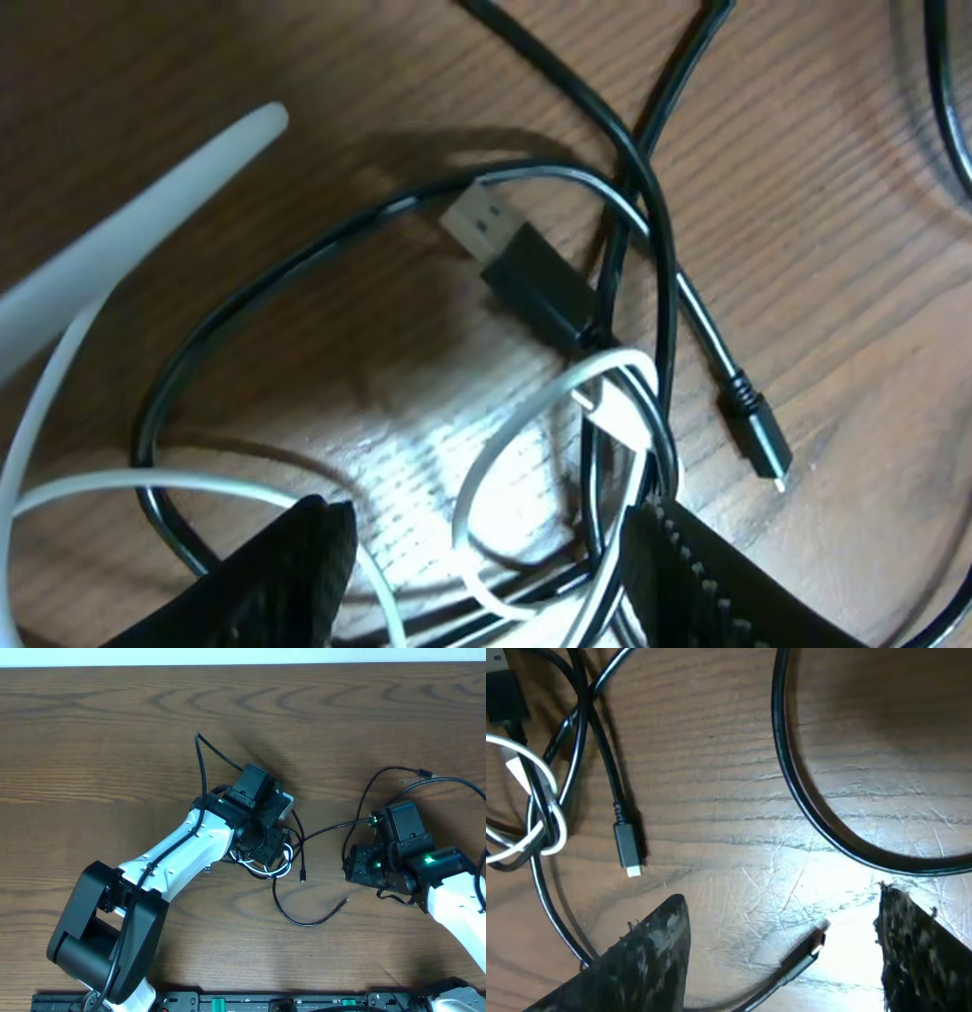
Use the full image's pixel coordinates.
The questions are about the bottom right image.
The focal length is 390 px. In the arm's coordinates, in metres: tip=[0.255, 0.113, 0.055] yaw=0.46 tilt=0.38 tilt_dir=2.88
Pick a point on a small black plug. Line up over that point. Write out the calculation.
Small black plug: at (628, 851)
Spot straight below the gripper: (824, 852)
Error right in the picture ~ -0.089 m
Error up in the picture ~ -0.006 m
Picture right, in the arm's axes = (cos(yaw), sin(yaw)) = (cos(0.46), sin(0.46)) = (0.896, 0.444)
Picture up, in the arm's axes = (-sin(yaw), cos(yaw)) = (-0.444, 0.896)
Move = error right * picture right + error up * picture up = -0.089 * (0.896, 0.444) + (-0.006) * (-0.444, 0.896) = (-0.077, -0.045) m
Goal = tip + move = (0.255, 0.113) + (-0.077, -0.045) = (0.178, 0.068) m
Length of the move = sqrt((-0.077)**2 + (-0.045)**2) = 0.089 m
Lined up already (within 0.02 m)? 0.089 >= 0.02, so no
